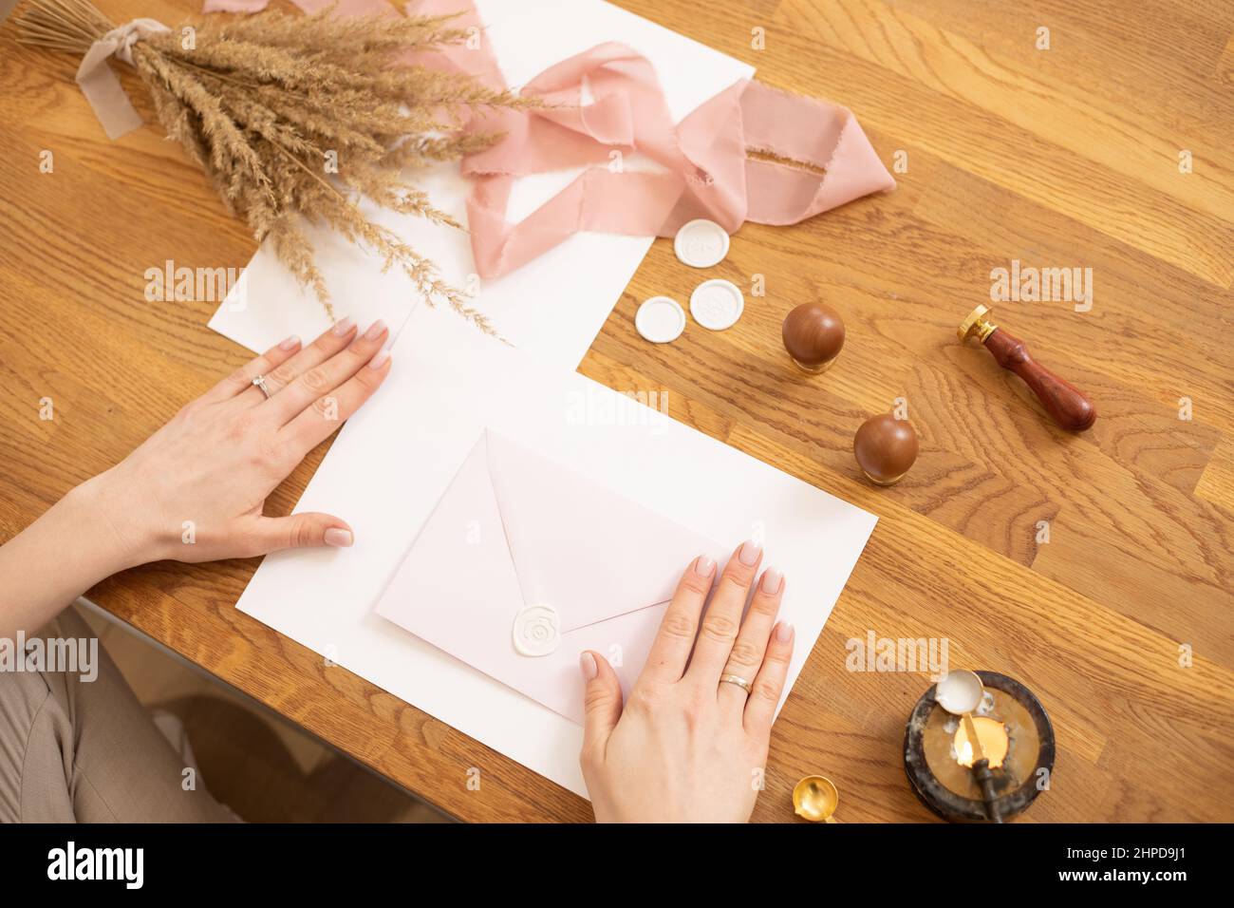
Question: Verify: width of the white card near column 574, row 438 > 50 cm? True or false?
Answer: false

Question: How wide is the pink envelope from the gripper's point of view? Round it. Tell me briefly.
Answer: Best guess: 18 cm.

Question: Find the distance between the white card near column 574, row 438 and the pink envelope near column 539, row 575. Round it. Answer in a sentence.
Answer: They're about 8 cm apart.

